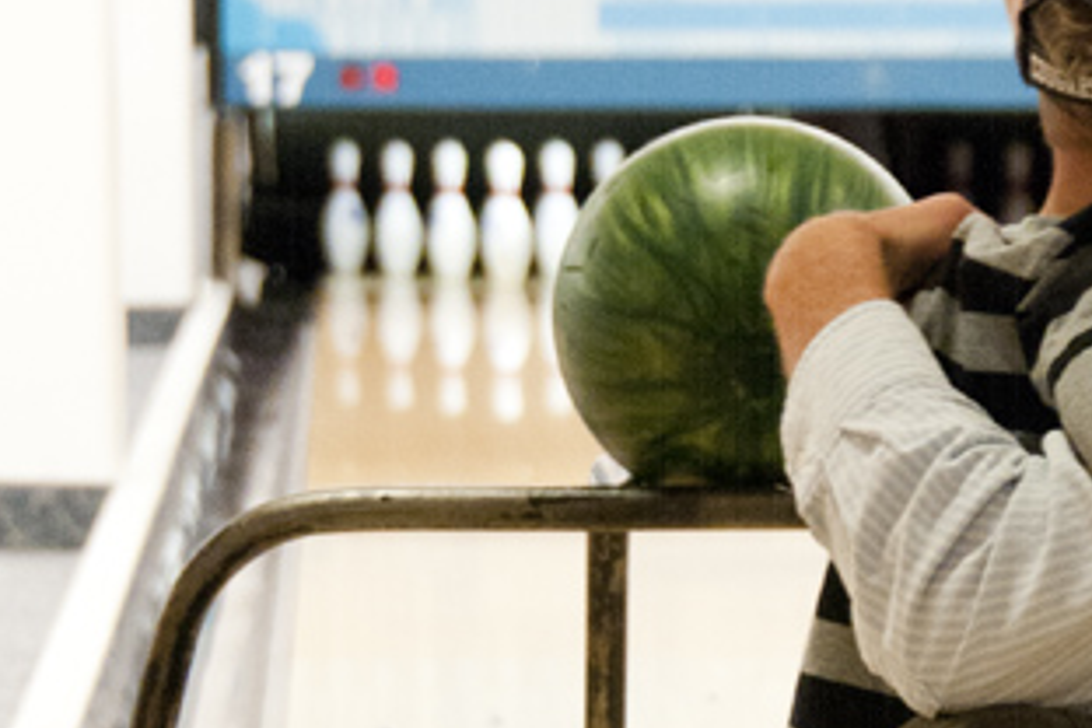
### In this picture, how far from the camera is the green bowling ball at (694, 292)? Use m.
The green bowling ball at (694, 292) appears at a camera distance of 2.731 metres.

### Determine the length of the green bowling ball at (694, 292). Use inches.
Along its longest axis, the green bowling ball at (694, 292) measures 8.0 inches.

